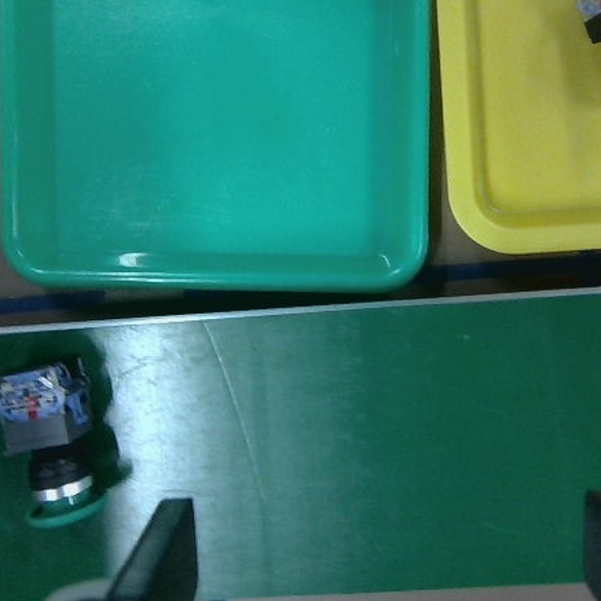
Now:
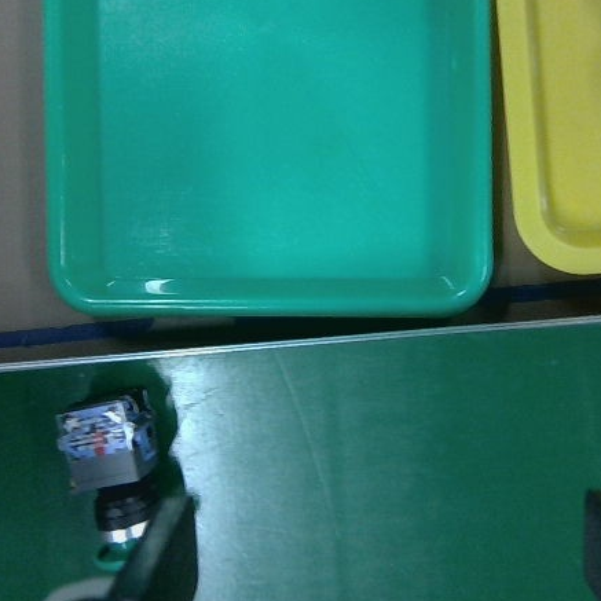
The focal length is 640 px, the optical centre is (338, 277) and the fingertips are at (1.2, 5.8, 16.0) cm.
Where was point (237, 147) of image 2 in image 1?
[187, 125]
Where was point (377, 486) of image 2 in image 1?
[301, 451]
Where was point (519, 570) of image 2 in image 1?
[432, 531]
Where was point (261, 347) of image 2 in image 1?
[194, 318]
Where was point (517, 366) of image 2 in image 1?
[432, 340]
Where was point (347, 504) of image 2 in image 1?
[272, 468]
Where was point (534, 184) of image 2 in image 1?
[468, 167]
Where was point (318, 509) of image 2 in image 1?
[244, 473]
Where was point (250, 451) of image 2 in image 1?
[180, 418]
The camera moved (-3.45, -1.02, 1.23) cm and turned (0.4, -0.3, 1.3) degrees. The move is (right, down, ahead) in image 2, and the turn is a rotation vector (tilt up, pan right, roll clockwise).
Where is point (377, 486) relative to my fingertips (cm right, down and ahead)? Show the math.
Same point in image 1: (301, 451)
Lens distortion: small
Without the rotation = (301, 451) rotated by (-0.4, 0.3, -1.3) degrees = (308, 457)
Shift in x = 308 - 377 = -69 px
Pixels from centre = 308 - 338 = -30 px
Depth = (focal length · move right - pixels from centre · move ahead) / shift = (640 · (-3.45) - (-30) · 1.23) / (-69) = (-2208 - (-36.9)) / (-69) = -2171.1 / (-69) = 31.5 cm
Right of the camera = (x - centre x) · depth / focal length = (377 - 338) · 31.5 / 640 = 1.9 cm
Down from the camera = (y - centre y) · depth / focal length = (486 - 277) · 31.5 / 640 = 10.3 cm
Offset = (right, down, depth) - fingertips = (1.9, 10.3, 31.5) - (1.2, 5.8, 16.0) = (0.7, 4.5, 15.5) cm
Between the fingers? no
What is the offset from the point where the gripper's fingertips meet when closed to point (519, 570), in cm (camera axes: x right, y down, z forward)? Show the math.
Same point in image 1: (432, 531)
Lens distortion: small
Without the rotation = (432, 531) rotated by (-0.4, 0.3, -1.3) degrees = (442, 534)
Shift in x = 442 - 519 = -77 px
Pixels from centre = 442 - 338 = 104 px
Depth = (focal length · move right - pixels from centre · move ahead) / shift = (640 · (-3.45) - 104 · 1.23) / (-77) = (-2208 - 127.92) / (-77) = -2335.92 / (-77) = 30.3 cm
Right of the camera = (x - centre x) · depth / focal length = (519 - 338) · 30.3 / 640 = 8.6 cm
Down from the camera = (y - centre y) · depth / focal length = (570 - 277) · 30.3 / 640 = 13.9 cm
Offset = (right, down, depth) - fingertips = (8.6, 13.9, 30.3) - (1.2, 5.8, 16.0) = (7.4, 8.1, 14.3) cm
Between the fingers? no
